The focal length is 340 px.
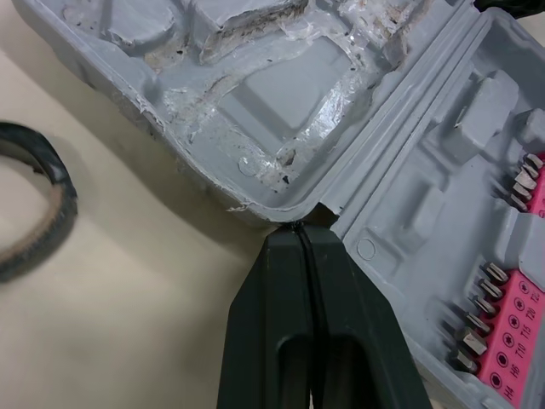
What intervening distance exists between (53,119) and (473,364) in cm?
15.6

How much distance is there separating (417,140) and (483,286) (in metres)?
0.059

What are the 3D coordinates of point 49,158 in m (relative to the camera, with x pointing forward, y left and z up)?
(0.096, 0.064, 0.014)

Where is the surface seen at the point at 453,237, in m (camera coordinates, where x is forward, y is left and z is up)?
(0.129, -0.071, -0.012)

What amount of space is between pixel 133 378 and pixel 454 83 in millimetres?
163

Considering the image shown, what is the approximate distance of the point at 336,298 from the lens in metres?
0.063

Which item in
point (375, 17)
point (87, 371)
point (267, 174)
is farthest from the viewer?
point (375, 17)

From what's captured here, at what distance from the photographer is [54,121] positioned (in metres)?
0.105

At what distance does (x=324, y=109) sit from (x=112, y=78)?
7.2cm

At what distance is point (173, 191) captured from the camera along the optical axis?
10.9 cm

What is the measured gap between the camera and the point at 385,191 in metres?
0.110

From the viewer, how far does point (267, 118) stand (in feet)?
0.373

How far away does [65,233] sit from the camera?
0.096m

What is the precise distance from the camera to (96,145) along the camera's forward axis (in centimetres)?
10.7

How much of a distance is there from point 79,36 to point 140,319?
7.6 cm

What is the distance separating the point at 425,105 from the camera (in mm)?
129

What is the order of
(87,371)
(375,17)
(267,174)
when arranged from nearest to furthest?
1. (87,371)
2. (267,174)
3. (375,17)

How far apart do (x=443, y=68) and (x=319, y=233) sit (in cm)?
10.4

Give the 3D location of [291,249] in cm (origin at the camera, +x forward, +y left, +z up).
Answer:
(7.6, -0.5, -1.0)

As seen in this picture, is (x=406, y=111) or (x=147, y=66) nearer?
(x=147, y=66)

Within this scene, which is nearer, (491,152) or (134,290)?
(134,290)

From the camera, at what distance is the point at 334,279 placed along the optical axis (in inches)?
2.62
